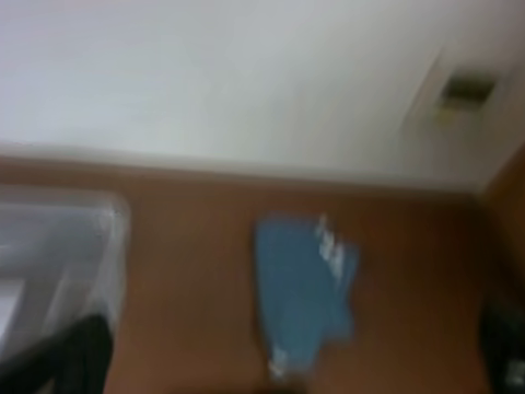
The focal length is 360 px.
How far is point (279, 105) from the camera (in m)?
0.564
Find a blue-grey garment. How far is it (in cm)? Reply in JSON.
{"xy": [304, 311], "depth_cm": 44.4}
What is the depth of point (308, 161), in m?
0.660
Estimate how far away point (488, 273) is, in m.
0.590
